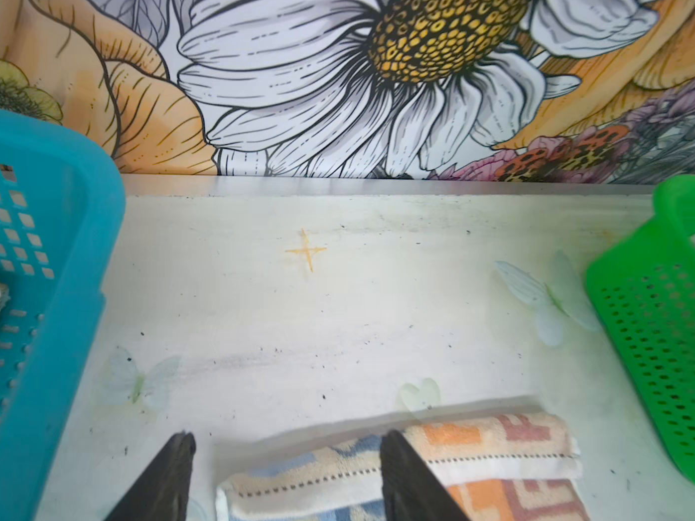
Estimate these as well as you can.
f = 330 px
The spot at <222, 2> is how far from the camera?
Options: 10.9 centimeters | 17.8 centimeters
17.8 centimeters
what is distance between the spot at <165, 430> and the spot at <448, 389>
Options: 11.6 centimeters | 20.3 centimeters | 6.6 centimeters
20.3 centimeters
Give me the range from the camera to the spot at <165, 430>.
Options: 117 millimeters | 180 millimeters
180 millimeters
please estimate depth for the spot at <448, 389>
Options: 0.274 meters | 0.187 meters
0.274 meters
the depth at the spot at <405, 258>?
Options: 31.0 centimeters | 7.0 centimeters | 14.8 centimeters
31.0 centimeters
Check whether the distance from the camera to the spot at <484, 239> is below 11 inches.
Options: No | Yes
No
